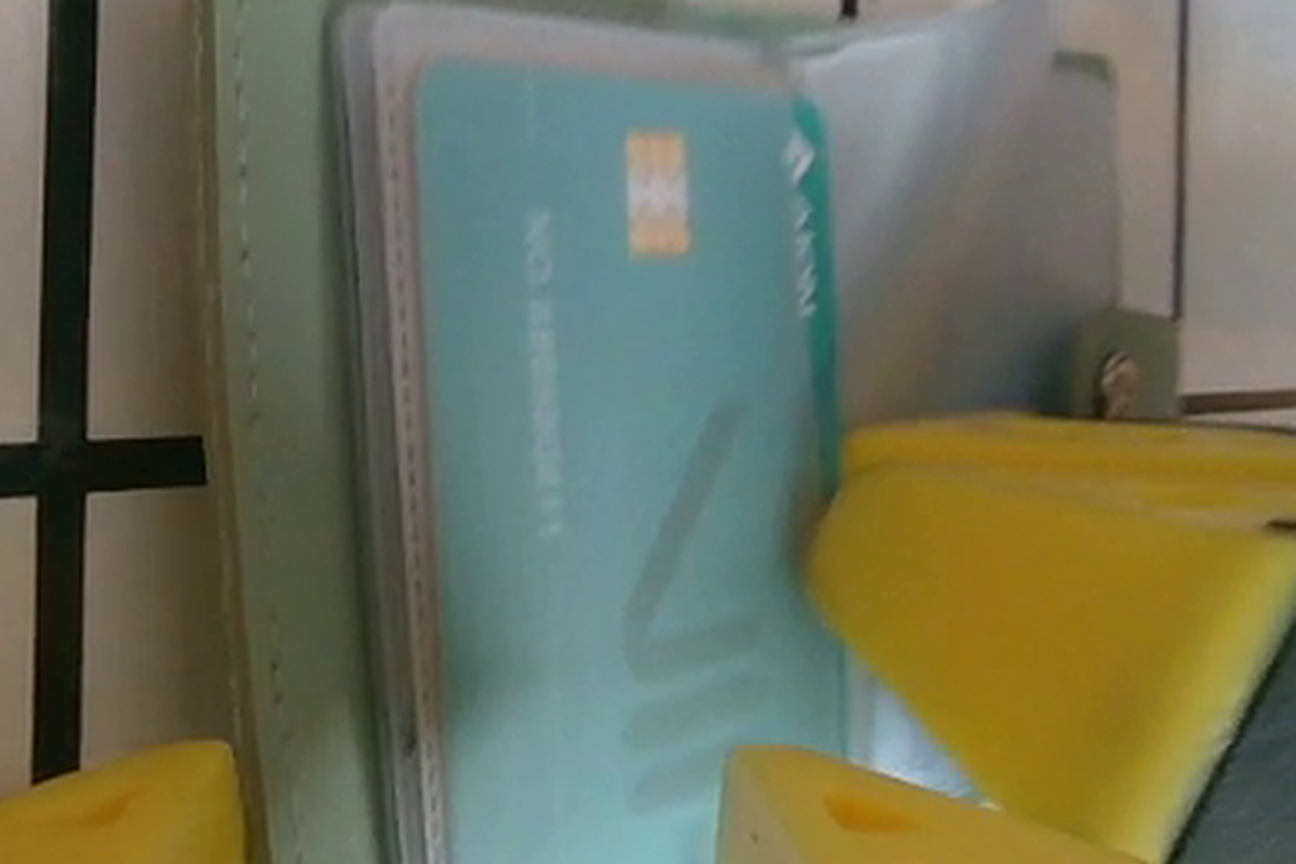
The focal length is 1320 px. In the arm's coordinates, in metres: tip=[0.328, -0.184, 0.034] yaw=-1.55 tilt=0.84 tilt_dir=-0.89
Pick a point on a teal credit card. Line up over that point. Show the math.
Teal credit card: at (626, 234)
Spot straight below the gripper: (399, 773)
Error right in the image ~ 0.024 m
Error up in the image ~ 0.043 m
Image right, in the arm's axes = (cos(yaw), sin(yaw)) = (cos(-1.55), sin(-1.55)) = (0.021, -1.000)
Image up, in the arm's axes = (-sin(yaw), cos(yaw)) = (1.000, 0.021)
Move = error right * image right + error up * image up = 0.024 * (0.021, -1.000) + 0.043 * (1.000, 0.021) = (0.044, -0.023) m
Goal = tip + move = (0.328, -0.184) + (0.044, -0.023) = (0.372, -0.207) m
Distance to move = sqrt(0.044**2 + (-0.023)**2) = 0.050 m
Lined up to begin with (within 0.02 m)? 0.050 >= 0.02, so no
